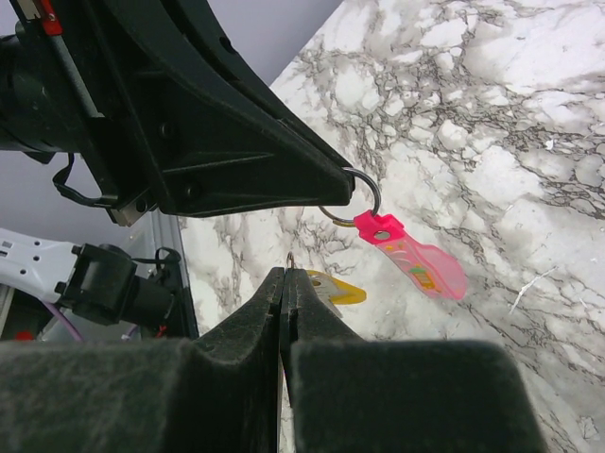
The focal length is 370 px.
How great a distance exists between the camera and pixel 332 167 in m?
0.15

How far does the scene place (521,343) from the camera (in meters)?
0.24

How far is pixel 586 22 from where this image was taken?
0.30 meters

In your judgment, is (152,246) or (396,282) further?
(152,246)

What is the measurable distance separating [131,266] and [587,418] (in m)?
0.47

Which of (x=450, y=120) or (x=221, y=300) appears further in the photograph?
(x=221, y=300)

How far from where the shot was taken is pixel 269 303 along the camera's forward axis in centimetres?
10.2

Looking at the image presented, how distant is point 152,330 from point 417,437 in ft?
1.80

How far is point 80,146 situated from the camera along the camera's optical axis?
0.14m

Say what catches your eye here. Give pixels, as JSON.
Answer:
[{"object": "keyring", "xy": [371, 192]}, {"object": "pink key", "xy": [416, 260]}, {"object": "yellow key", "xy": [333, 289]}]

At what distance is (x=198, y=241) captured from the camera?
0.57m

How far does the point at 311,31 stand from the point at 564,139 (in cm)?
50.2

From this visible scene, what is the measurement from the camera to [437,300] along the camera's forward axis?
11.18 inches

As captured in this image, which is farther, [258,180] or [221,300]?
[221,300]

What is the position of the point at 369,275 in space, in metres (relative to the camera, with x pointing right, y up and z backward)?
(0.059, -0.042, -0.337)

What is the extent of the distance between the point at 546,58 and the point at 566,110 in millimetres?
62

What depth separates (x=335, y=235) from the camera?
0.39 m

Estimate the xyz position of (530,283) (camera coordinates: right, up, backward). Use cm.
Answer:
(15.2, -3.7, -24.7)
